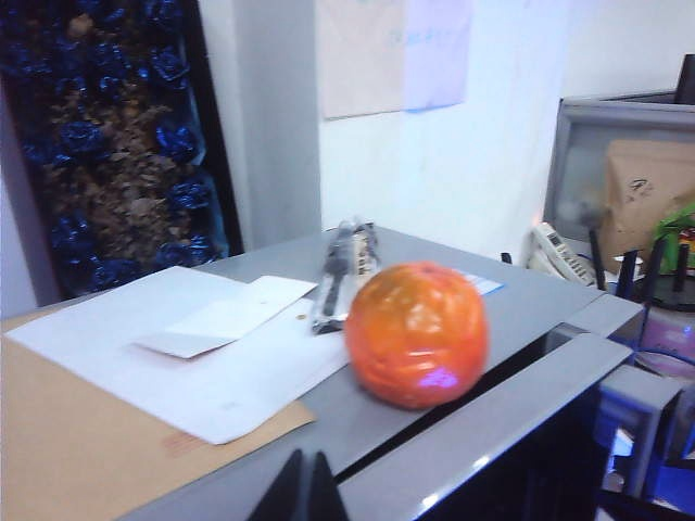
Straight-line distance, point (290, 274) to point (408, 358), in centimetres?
Somewhere around 23 cm.
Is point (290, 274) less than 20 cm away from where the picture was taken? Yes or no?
No
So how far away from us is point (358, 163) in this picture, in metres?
Point (358, 163) sits about 0.68 m away.
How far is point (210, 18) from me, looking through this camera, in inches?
27 in or so.
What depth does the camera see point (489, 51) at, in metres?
Close to 0.79 m.
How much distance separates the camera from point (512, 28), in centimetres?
81 cm from the camera.
